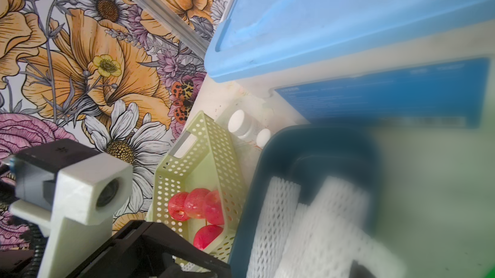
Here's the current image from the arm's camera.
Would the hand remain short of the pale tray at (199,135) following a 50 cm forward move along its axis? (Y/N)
N
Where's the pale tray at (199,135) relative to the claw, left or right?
Easy: left.
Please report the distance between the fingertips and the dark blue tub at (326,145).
I'd put it at 22.3 cm.
